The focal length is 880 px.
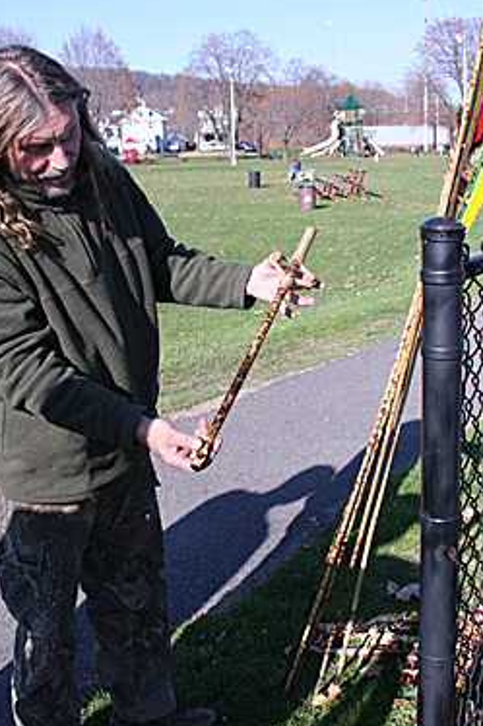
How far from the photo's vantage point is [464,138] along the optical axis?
8.10 feet

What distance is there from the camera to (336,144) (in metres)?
58.9

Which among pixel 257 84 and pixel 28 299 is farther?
pixel 257 84

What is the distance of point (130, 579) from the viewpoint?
2706 millimetres

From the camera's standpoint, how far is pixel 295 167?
3586 cm

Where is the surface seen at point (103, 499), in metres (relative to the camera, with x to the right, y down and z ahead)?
(-0.39, 0.39, 2.51)

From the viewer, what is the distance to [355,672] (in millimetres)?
3165

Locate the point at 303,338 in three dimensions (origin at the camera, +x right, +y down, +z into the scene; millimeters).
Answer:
(630, -248, 8935)

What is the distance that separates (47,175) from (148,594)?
1.32 m

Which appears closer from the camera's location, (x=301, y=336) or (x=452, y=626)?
(x=452, y=626)

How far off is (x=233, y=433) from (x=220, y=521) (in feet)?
4.42

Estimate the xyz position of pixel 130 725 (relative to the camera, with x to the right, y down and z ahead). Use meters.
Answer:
(-0.36, 1.17, 2.86)

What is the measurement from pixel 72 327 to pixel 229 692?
5.03ft

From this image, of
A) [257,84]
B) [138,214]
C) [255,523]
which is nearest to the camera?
[138,214]

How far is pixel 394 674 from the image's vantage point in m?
3.18

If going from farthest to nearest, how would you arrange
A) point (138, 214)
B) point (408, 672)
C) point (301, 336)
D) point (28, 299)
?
point (301, 336) > point (408, 672) > point (138, 214) > point (28, 299)

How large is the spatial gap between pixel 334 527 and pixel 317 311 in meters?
6.71

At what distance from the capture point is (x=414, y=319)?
256 cm

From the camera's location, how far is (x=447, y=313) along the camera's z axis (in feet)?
6.72

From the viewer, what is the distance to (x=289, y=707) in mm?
3001

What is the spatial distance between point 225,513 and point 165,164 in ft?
213

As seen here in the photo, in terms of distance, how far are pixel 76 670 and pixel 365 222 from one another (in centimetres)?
2090

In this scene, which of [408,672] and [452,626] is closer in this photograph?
[452,626]
